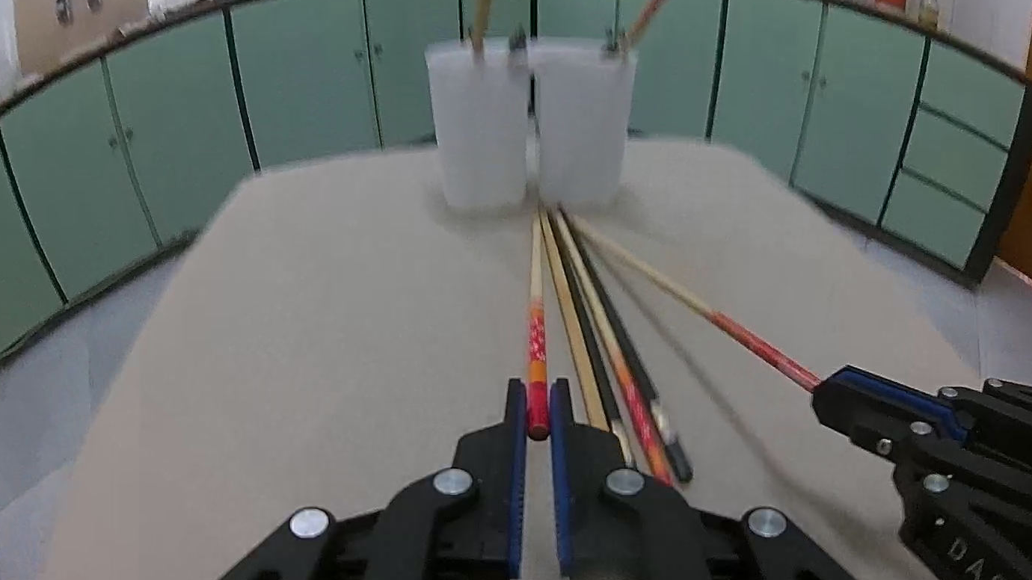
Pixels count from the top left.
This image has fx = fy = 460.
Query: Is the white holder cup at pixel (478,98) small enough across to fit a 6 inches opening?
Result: yes
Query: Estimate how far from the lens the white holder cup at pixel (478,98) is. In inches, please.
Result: approximately 11.7 inches
